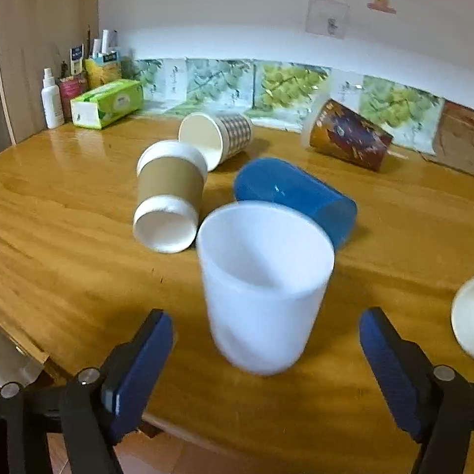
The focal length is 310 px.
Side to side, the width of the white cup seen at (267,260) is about 2.3 inches.
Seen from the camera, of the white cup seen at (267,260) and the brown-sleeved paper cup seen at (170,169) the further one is the brown-sleeved paper cup.
